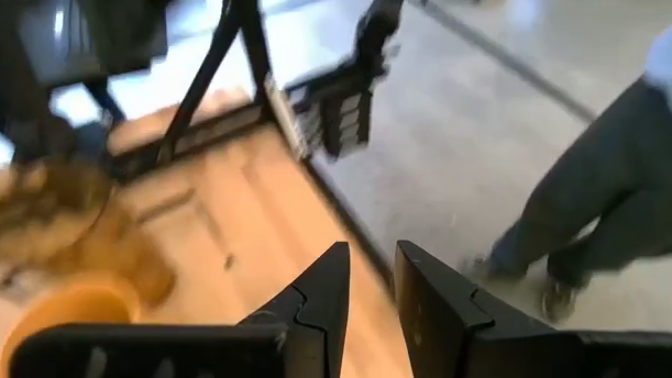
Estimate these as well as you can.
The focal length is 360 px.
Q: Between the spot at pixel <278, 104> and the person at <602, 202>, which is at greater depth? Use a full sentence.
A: In terms of distance to the camera, between the spot at pixel <278, 104> and the person at <602, 202> the larger belongs to the person at <602, 202>.
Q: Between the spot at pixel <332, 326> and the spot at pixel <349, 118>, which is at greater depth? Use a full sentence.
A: In terms of distance to the camera, between the spot at pixel <332, 326> and the spot at pixel <349, 118> the larger belongs to the spot at pixel <349, 118>.
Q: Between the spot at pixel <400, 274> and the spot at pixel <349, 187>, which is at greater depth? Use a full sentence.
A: In terms of distance to the camera, between the spot at pixel <400, 274> and the spot at pixel <349, 187> the larger belongs to the spot at pixel <349, 187>.
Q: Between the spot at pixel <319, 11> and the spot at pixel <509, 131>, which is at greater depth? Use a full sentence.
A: In terms of distance to the camera, between the spot at pixel <319, 11> and the spot at pixel <509, 131> the larger belongs to the spot at pixel <319, 11>.
